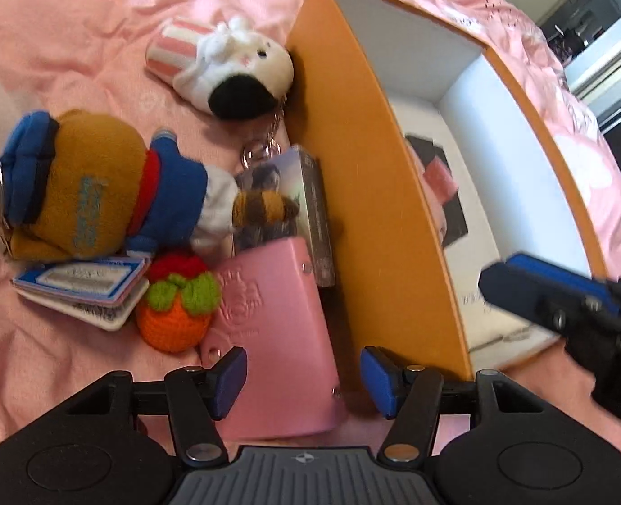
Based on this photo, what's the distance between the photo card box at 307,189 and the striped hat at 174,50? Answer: 139 millimetres
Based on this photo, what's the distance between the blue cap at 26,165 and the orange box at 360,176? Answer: 152 millimetres
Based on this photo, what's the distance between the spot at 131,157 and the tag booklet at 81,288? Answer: 60 millimetres
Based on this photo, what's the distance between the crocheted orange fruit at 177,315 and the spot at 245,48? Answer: 176 millimetres
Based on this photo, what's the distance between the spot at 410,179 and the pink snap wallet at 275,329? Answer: 94 millimetres
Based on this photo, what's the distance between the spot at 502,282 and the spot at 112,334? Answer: 172 millimetres
